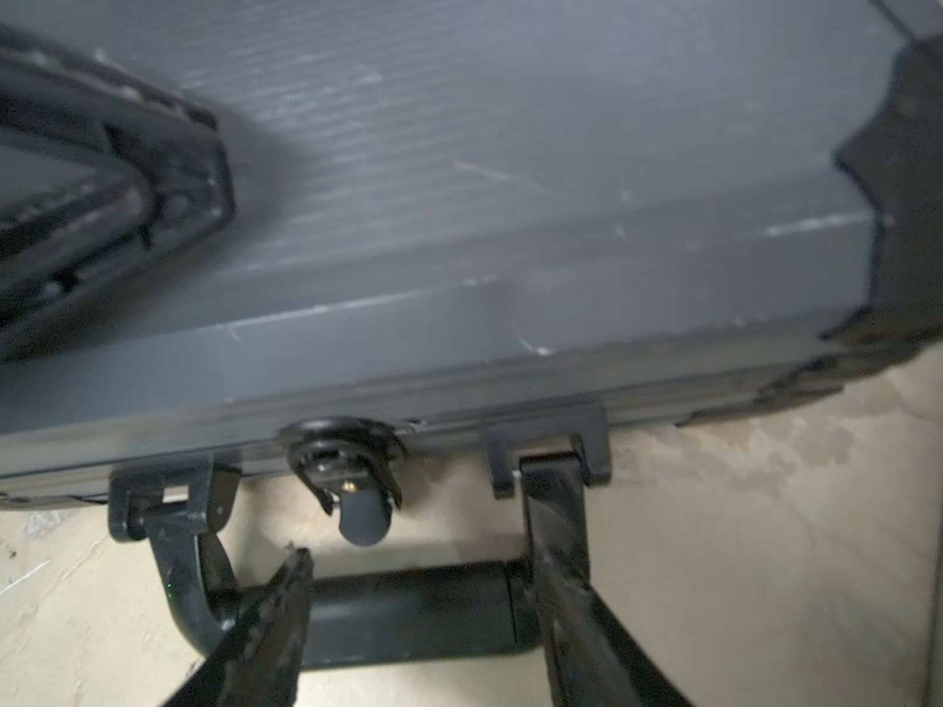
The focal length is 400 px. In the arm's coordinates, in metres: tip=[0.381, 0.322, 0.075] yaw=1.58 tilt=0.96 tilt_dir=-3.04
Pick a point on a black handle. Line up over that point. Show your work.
Black handle: pixel (404, 613)
Going straight down, the gripper lands at: (445, 577)
Offset right in the image ≈ -0.014 m
Offset up in the image ≈ -0.010 m
Image right, in the arm's axes = (cos(yaw), sin(yaw)) = (cos(1.58), sin(1.58)) = (-0.009, 1.000)
Image up, in the arm's axes = (-sin(yaw), cos(yaw)) = (-1.000, -0.009)
Move = offset right × image right + offset up × image up = -0.014 × (-0.009, 1.000) + (-0.010) × (-1.000, -0.009) = (0.010, -0.014) m
Target = tip + move = (0.381, 0.322) + (0.010, -0.014) = (0.391, 0.308) m
Length of the move = √(0.010² + (-0.014)²) = 0.017 m
Lined up already (within 0.02 m)? 0.017 < 0.02, so yes
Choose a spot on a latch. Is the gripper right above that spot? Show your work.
Latch: pixel (350, 484)
Going straight down, the gripper lands at: (445, 577)
Offset right in the image ≈ -0.025 m
Offset up in the image ≈ 0.022 m
Image right, in the arm's axes = (cos(yaw), sin(yaw)) = (cos(1.58), sin(1.58)) = (-0.009, 1.000)
Image up, in the arm's axes = (-sin(yaw), cos(yaw)) = (-1.000, -0.009)
Move = offset right × image right + offset up × image up = -0.025 × (-0.009, 1.000) + 0.022 × (-1.000, -0.009) = (-0.022, -0.025) m
Target = tip + move = (0.381, 0.322) + (-0.022, -0.025) = (0.359, 0.297) m
Length of the move = √((-0.022)² + (-0.025)²) = 0.033 m
Lined up (within 0.02 m)? 0.033 ≥ 0.02, so no
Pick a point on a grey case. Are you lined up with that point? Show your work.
Grey case: pixel (480, 153)
Going straight down, the gripper lands at: (445, 577)
Offset right in the image ≈ 0.018 m
Offset up in the image ≈ 0.072 m
Image right, in the arm's axes = (cos(yaw), sin(yaw)) = (cos(1.58), sin(1.58)) = (-0.009, 1.000)
Image up, in the arm's axes = (-sin(yaw), cos(yaw)) = (-1.000, -0.009)
Move = offset right × image right + offset up × image up = 0.018 × (-0.009, 1.000) + 0.072 × (-1.000, -0.009) = (-0.072, 0.017) m
Target = tip + move = (0.381, 0.322) + (-0.072, 0.017) = (0.309, 0.339) m
Length of the move = √((-0.072)² + 0.017²) = 0.074 m
Lined up (within 0.02 m)? 0.074 ≥ 0.02, so no
